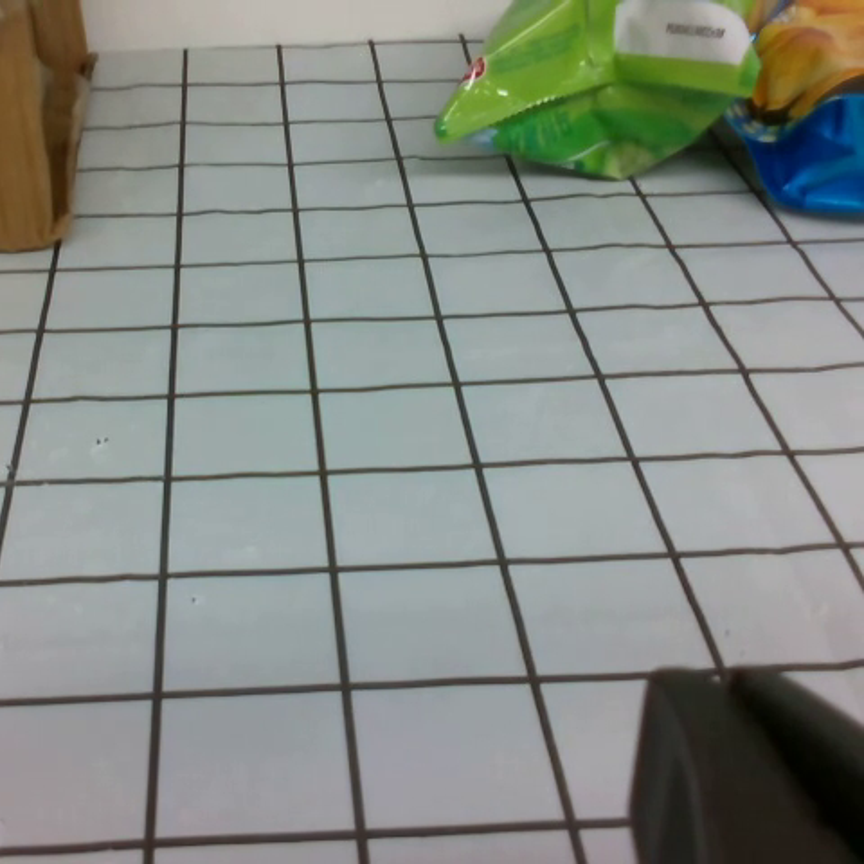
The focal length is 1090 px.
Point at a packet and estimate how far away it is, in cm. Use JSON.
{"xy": [598, 89], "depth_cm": 42.5}
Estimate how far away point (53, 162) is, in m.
0.428
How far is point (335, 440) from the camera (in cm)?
34.4
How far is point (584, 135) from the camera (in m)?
0.442
